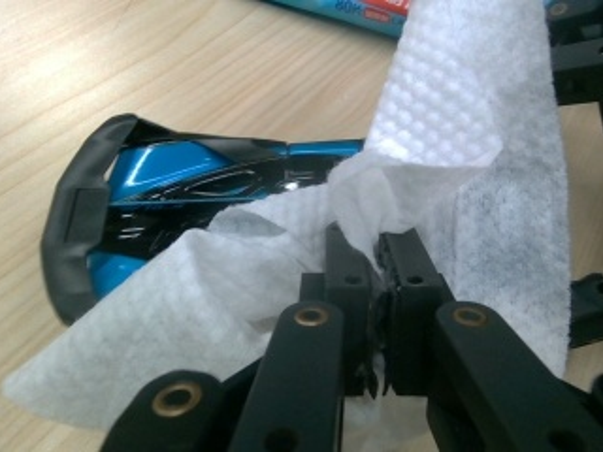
* **the white wipe at column 455, row 177 camera distance (mm):** 91
* **the point at column 573, row 262 depth beyond the point at column 551, row 300 (mm):** 62
* **straight-line distance the point at column 551, row 300 to the white wipe at column 455, row 177 (mm):** 34
* **the point at column 80, row 321 camera depth (mm):** 90
* **the point at column 573, row 262–the point at column 59, row 262 distance (mm):** 169
* **the point at column 291, row 130 or the point at column 59, row 262 farther away:** point at column 291, row 130
